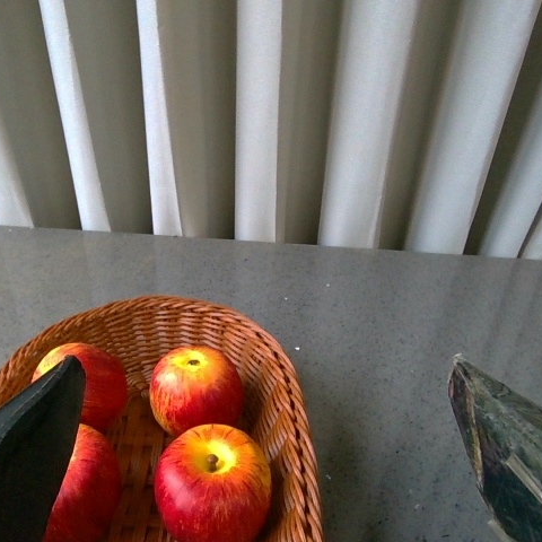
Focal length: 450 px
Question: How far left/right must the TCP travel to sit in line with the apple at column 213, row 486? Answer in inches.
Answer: left: 0.5 in

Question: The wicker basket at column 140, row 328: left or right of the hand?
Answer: left

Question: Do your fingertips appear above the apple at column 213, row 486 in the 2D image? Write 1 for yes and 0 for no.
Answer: 1

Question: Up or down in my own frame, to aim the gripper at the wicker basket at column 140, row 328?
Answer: down

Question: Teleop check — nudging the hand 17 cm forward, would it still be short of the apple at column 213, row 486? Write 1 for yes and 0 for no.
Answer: 0

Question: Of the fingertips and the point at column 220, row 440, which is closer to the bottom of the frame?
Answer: the point at column 220, row 440

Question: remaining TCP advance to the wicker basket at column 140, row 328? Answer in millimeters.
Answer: 269 mm

